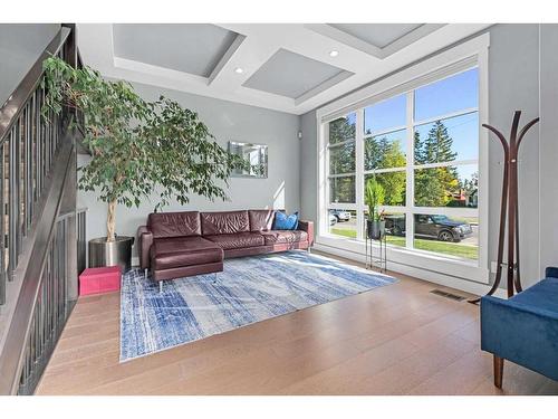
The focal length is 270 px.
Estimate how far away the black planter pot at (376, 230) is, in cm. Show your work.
Edge pixels: (376, 220), (376, 240)
Physical size ≈ 26.3 cm
Size in the image = 240 - 220 = 20 px
Distance = focal length · physical size / size in the image = 270 · 26.3 / 20 = 355.1 cm
